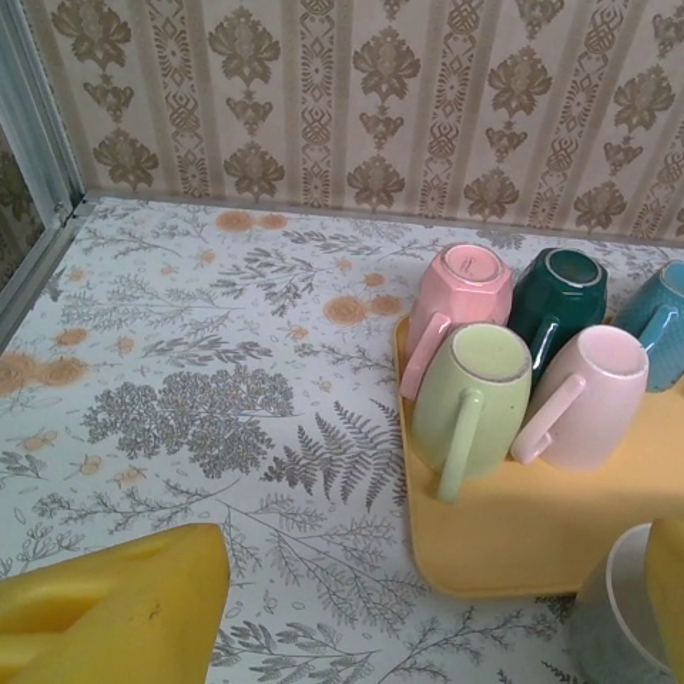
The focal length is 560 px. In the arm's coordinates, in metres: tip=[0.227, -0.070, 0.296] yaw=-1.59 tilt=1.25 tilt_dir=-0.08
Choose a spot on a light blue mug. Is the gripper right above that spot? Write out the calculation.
Light blue mug: pixel (667, 314)
Spot straight below the gripper: below the image
Offset right in the image ≈ 0.232 m
Offset up in the image ≈ 0.301 m
Image right, in the arm's axes = (cos(yaw), sin(yaw)) = (cos(-1.59), sin(-1.59)) = (-0.019, -1.000)
Image up, in the arm's axes = (-sin(yaw), cos(yaw)) = (1.000, -0.019)
Move = offset right × image right + offset up × image up = 0.232 × (-0.019, -1.000) + 0.301 × (1.000, -0.019) = (0.297, -0.238) m
Goal = tip + move = (0.227, -0.070) + (0.297, -0.238) = (0.524, -0.308) m
Distance to move = √(0.297² + (-0.238)²) = 0.381 m
Lined up (within 0.02 m)? 0.381 ≥ 0.02, so no
